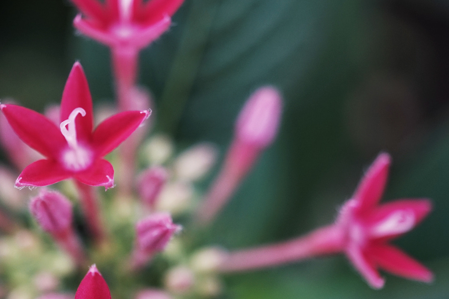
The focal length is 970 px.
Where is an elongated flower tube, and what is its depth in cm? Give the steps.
Position in the image: (352, 235)
Edge pixels: (219, 268), (428, 213)
Size in pixels = √((428 - 219)² + (268 - 213)²) = 216 px
Physical size ≈ 2.1 cm
Depth = focal length × physical size / size in pixels = 970 × 2.1 / 216 = 9.4 cm
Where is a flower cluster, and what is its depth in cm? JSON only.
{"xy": [123, 226], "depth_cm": 10.9}
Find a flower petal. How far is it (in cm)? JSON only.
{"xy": [77, 101], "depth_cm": 8.3}
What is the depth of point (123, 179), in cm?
11.0
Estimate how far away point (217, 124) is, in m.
0.129
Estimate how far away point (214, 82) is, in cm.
12.5
